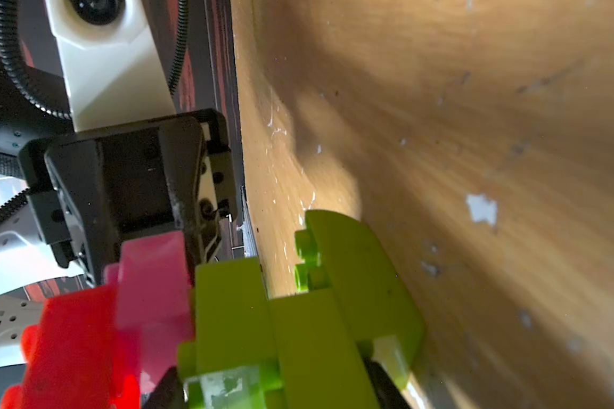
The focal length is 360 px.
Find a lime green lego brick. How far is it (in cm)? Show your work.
Location: (328, 390)
Edge pixels: (279, 368), (358, 353)
Apparent span = √((358 - 279)² + (368 - 353)²) = 80 px
Actual span ≈ 1.8 cm
Distance = focal length × actual span / apparent span = 360 × 1.8 / 80 = 8.1 cm
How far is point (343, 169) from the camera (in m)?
0.128
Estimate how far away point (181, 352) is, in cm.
8.4
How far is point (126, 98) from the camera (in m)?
0.167
